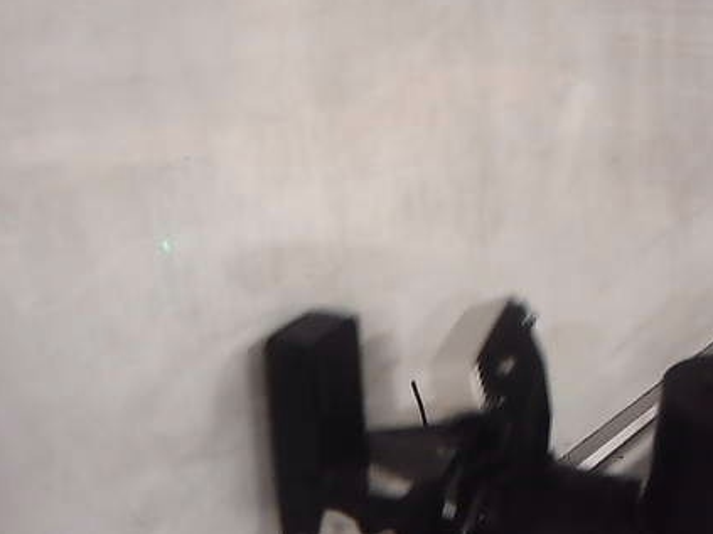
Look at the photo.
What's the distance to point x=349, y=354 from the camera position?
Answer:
37.2 centimeters
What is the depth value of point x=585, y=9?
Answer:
45.6 centimeters
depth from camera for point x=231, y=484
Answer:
38.6 centimeters
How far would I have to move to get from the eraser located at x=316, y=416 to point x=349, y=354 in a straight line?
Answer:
3.4 centimeters
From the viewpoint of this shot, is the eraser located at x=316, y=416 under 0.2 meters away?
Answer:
no
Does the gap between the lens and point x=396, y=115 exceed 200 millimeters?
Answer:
yes
